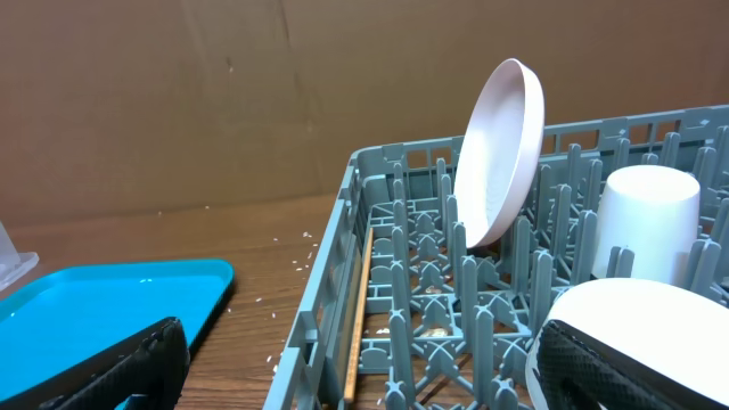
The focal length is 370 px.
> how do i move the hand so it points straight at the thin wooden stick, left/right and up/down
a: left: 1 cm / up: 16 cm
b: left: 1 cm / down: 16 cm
b
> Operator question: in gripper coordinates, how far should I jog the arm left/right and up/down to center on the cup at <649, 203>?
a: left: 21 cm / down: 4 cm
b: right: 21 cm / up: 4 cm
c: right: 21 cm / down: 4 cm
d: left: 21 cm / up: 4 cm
c
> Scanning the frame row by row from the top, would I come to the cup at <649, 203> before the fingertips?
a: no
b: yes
b
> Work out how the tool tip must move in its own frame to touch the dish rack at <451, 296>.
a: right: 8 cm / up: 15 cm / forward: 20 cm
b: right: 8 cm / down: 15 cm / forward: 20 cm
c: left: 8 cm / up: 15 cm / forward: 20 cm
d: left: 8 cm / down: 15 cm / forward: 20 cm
b
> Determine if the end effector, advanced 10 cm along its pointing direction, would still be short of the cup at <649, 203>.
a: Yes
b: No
a
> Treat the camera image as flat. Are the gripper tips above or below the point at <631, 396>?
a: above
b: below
a
